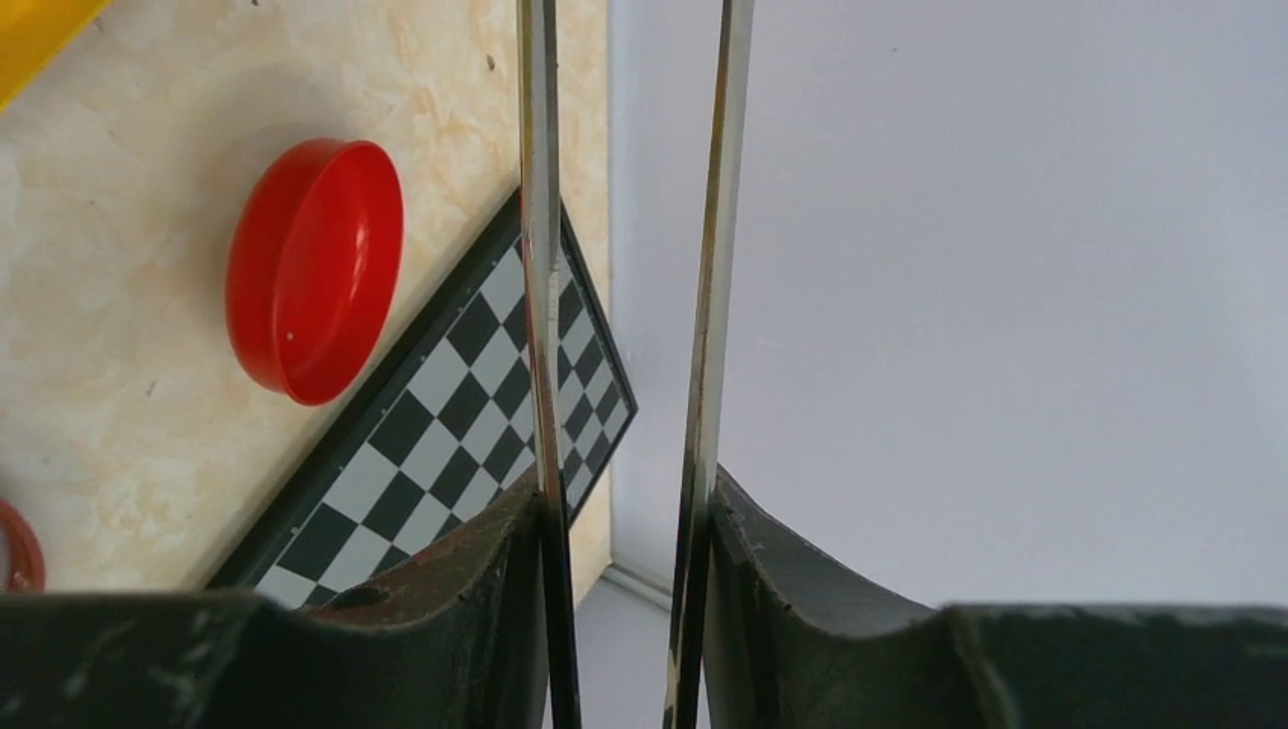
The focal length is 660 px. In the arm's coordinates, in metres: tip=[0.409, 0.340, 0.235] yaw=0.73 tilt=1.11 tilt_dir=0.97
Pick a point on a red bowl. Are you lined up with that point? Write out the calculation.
Red bowl: at (315, 258)
Spot straight below the gripper: (92, 257)
Offset right in the image ≈ 0.075 m
Offset up in the image ≈ -0.033 m
Image right, in the arm's axes = (cos(yaw), sin(yaw)) = (cos(0.73), sin(0.73)) = (0.745, 0.667)
Image up, in the arm's axes = (-sin(yaw), cos(yaw)) = (-0.667, 0.745)
Move = offset right × image right + offset up × image up = 0.075 × (0.745, 0.667) + (-0.033) × (-0.667, 0.745) = (0.078, 0.025) m
New position = tip + move = (0.409, 0.340) + (0.078, 0.025) = (0.487, 0.365) m
Distance to move = √(0.078² + 0.025²) = 0.082 m
Lined up (within 0.02 m)? 0.082 ≥ 0.02, so no
